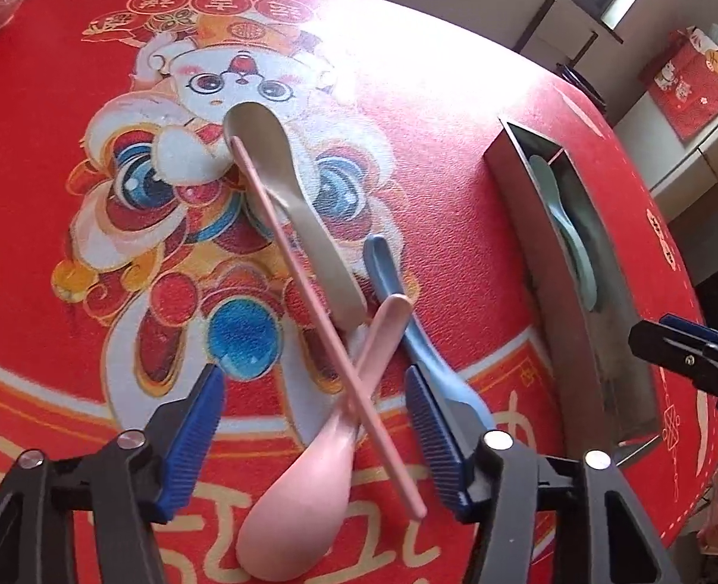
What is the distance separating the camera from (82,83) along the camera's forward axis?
0.182 m

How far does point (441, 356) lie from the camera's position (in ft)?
0.646

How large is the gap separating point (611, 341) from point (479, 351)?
14.9 cm

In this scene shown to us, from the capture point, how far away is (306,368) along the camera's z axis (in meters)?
0.166

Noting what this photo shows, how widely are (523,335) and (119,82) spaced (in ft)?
1.113

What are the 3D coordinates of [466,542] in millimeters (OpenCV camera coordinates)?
(61, 132, 156)

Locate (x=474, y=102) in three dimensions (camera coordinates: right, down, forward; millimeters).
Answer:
(132, -203, 350)

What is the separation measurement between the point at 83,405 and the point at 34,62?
0.298 meters

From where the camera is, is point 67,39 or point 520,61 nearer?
point 67,39

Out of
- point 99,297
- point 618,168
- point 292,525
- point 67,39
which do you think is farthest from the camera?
point 618,168

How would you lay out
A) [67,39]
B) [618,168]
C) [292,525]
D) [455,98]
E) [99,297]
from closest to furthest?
[292,525] → [99,297] → [67,39] → [455,98] → [618,168]

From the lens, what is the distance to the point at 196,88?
0.709 feet

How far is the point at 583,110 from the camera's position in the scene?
0.547 meters

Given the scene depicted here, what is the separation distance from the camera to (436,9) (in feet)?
3.374

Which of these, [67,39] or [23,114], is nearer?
[23,114]

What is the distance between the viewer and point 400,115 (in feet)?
0.925

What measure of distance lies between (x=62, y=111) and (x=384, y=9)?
0.442 meters

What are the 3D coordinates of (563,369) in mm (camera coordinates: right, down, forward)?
(139, 52, 216)

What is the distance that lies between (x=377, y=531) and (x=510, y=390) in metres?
0.113

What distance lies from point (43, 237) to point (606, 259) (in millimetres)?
397

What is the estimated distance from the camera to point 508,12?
104.5cm

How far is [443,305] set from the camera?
0.694 feet

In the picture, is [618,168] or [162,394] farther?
[618,168]
